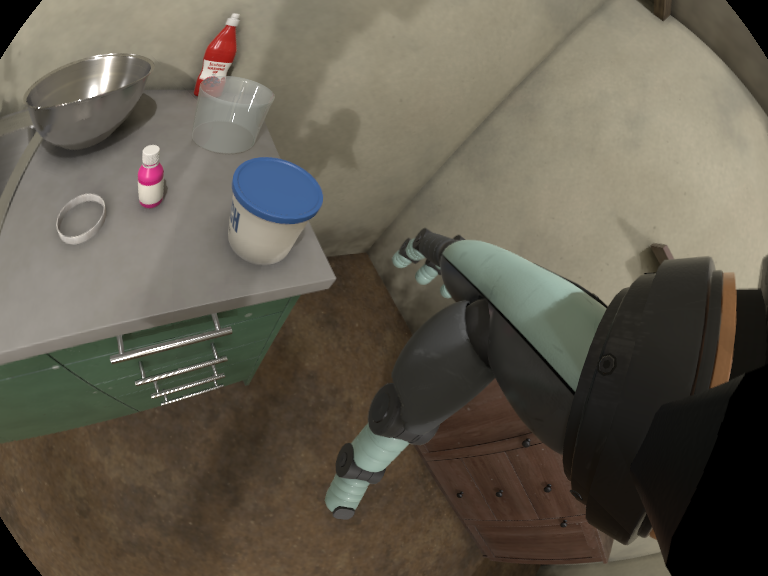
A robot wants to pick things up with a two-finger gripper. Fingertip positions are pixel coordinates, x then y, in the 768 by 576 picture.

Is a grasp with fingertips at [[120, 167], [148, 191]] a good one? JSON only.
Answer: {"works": false, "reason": "misses"}

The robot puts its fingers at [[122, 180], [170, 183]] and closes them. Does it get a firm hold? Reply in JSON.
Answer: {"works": false, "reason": "slips"}

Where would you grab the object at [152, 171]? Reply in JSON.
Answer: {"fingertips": [[128, 182], [172, 161]]}

